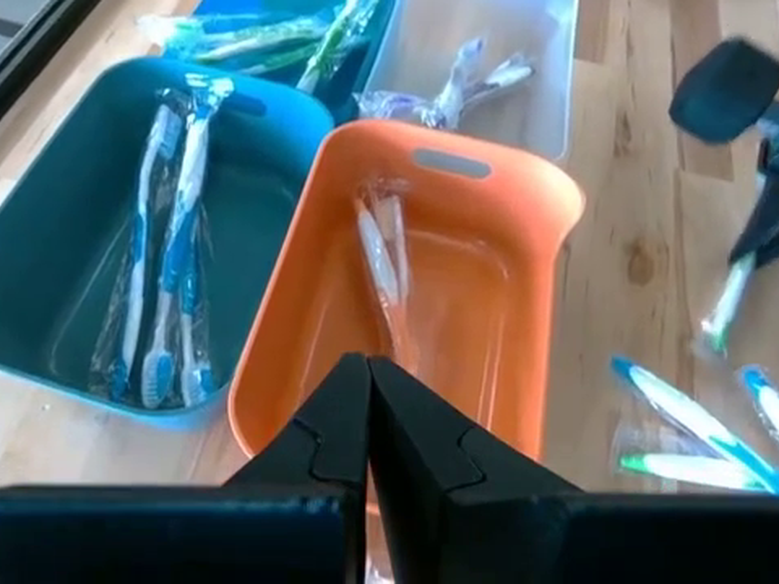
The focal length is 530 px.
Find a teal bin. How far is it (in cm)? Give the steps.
Pixel: (26, 294)
Edge pixels: (66, 391), (193, 65)
Apparent size = √((193 − 66)² + (391 − 65)²) = 350 px
Real size ≈ 20.4 cm
Distance from the camera = focal length × real size ÷ apparent size = 530 × 20.4 ÷ 350 = 30.9 cm
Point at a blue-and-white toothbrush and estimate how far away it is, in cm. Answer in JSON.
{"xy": [667, 399], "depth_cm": 30.1}
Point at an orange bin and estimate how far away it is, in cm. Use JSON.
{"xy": [492, 200], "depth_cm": 31.6}
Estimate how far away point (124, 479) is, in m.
0.276
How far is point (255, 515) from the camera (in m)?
0.035
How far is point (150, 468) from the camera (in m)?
0.279
